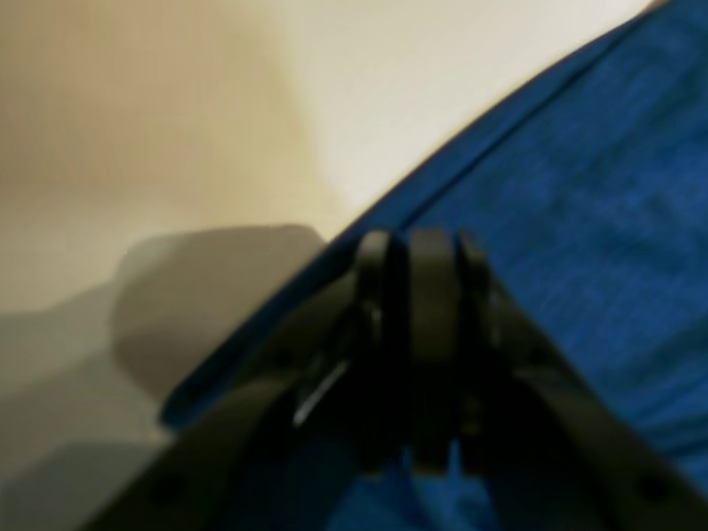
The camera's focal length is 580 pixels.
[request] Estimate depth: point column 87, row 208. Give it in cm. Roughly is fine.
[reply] Close to 13 cm.
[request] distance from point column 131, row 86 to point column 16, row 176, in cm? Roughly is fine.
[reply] 3 cm or so.
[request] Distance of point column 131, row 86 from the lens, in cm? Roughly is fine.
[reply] About 13 cm.
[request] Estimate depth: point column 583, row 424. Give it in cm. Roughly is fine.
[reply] Looks like 7 cm.
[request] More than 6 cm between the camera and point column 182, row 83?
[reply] Yep.
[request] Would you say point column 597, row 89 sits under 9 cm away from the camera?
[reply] Nope.
